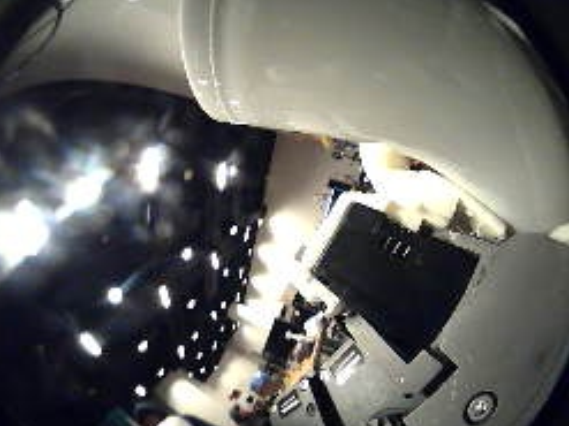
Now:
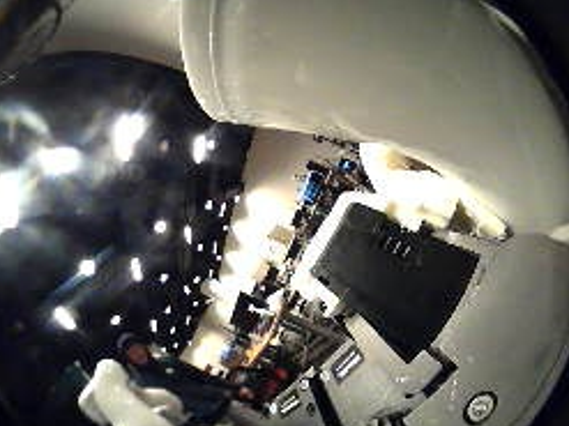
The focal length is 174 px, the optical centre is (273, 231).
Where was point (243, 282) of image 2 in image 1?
[271, 305]
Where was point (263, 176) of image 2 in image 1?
[285, 196]
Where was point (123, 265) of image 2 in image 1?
[150, 292]
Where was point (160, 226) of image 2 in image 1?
[186, 253]
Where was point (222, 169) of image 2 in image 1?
[244, 191]
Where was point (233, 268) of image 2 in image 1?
[260, 291]
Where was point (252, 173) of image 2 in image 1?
[273, 195]
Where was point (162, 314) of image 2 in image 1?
[189, 340]
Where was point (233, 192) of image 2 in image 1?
[256, 215]
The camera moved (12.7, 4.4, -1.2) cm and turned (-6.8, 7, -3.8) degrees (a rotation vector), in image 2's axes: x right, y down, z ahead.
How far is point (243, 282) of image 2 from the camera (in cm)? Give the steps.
In image 1: (271, 305)
Lens distortion: small
Without the rotation = (271, 305) rotated by (6.8, -7, 3.8) degrees = (246, 281)
Disparity in x = 246 − 243 = 3 px, too small to triangulate
Depth by eye ≈ 723.1 cm
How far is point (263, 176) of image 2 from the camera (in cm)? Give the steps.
In image 1: (285, 196)
Lens distortion: small
Without the rotation = (285, 196) rotated by (6.8, -7, 3.8) degrees = (267, 174)
Disparity in x = 267 − 263 = 4 px, too small to triangulate
Depth by eye ≈ 632.8 cm
